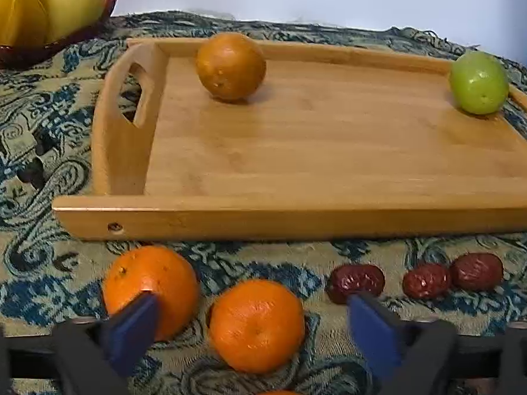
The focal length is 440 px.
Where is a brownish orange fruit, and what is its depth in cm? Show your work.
Position in the image: (231, 67)
Edges: (206, 90), (254, 43)
Size in pixels = √((254 − 206)² + (90 − 43)²) = 67 px
Physical size ≈ 5.1 cm
Distance from the camera = focal length × physical size / size in pixels = 440 × 5.1 / 67 = 33.5 cm
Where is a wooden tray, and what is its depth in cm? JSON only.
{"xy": [337, 174], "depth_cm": 27.3}
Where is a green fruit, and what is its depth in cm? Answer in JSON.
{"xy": [478, 81], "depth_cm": 34.2}
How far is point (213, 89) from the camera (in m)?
0.324
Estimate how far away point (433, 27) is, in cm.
71.8
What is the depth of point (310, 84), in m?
0.378
